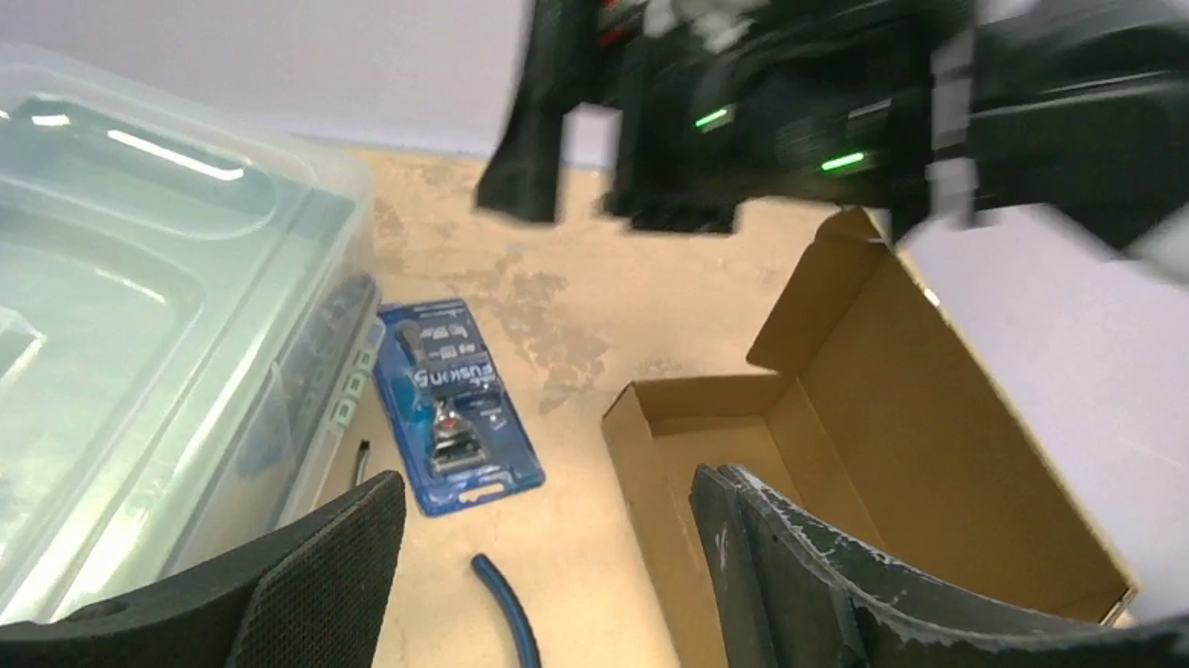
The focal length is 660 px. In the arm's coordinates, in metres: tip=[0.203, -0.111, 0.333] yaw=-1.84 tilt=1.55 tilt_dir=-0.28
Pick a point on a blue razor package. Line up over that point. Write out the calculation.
Blue razor package: at (456, 422)
Where the gripper would land: (466, 636)
Error right in the picture: about 0.001 m
Error up in the picture: about 0.229 m
Picture right, in the arm's axes = (cos(yaw), sin(yaw)) = (cos(-1.84), sin(-1.84)) = (-0.266, -0.964)
Picture up, in the arm's axes = (-sin(yaw), cos(yaw)) = (0.964, -0.266)
Move = error right * picture right + error up * picture up = 0.001 * (-0.266, -0.964) + 0.229 * (0.964, -0.266) = (0.220, -0.062) m
Target = tip + move = (0.203, -0.111) + (0.220, -0.062) = (0.423, -0.173) m
Distance to move = sqrt(0.220^2 + (-0.062)^2) = 0.229 m
Lined up before the move (within 0.02 m)? 0.229 >= 0.02, so no
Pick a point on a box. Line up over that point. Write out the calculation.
Box: at (877, 430)
Where the gripper would land: (466, 636)
Error right in the picture: about 0.322 m
Error up in the picture: about 0.223 m
Picture right, in the arm's axes = (cos(yaw), sin(yaw)) = (cos(-1.84), sin(-1.84)) = (-0.266, -0.964)
Picture up, in the arm's axes = (-sin(yaw), cos(yaw)) = (0.964, -0.266)
Move = error right * picture right + error up * picture up = 0.322 * (-0.266, -0.964) + 0.223 * (0.964, -0.266) = (0.129, -0.370) m
Target = tip + move = (0.203, -0.111) + (0.129, -0.370) = (0.332, -0.481) m
Distance to move = sqrt(0.129^2 + (-0.370)^2) = 0.392 m
Lined up before the move (within 0.02 m)? 0.392 >= 0.02, so no
